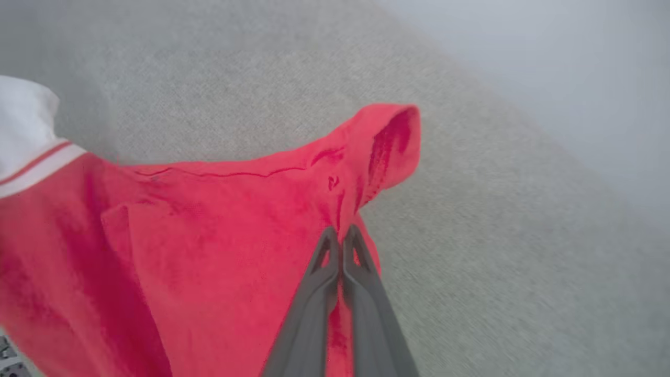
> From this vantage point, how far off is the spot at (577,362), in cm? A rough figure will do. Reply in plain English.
Along the camera's viewing axis, the spot at (577,362) is 18 centimetres out.
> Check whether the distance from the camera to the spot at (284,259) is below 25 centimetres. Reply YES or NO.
YES
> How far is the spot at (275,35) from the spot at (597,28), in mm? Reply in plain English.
Measured point to point, the spot at (275,35) and the spot at (597,28) are 297 millimetres apart.
